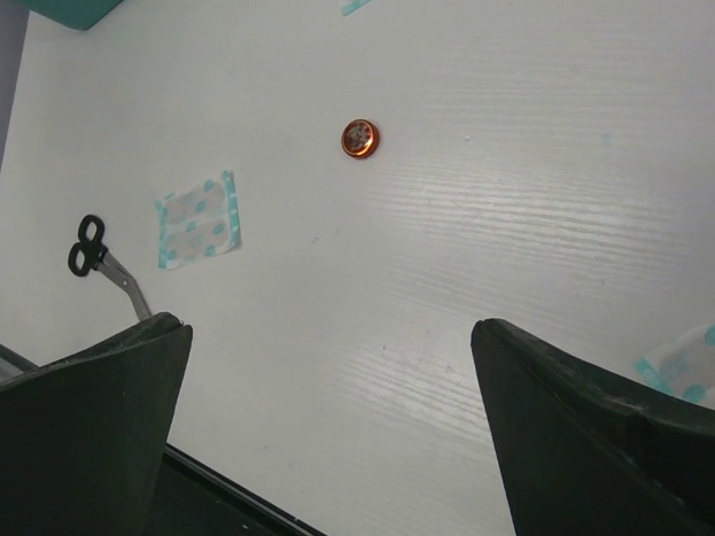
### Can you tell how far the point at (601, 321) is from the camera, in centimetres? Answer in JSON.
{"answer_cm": 26.6}

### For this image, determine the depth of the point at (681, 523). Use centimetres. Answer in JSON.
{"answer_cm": 6.4}

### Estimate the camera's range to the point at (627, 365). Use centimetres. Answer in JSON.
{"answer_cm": 25.9}

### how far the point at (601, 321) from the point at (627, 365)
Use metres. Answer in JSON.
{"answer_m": 0.025}

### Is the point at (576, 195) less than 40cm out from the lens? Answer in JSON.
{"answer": true}

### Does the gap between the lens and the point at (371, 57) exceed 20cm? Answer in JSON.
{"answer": true}

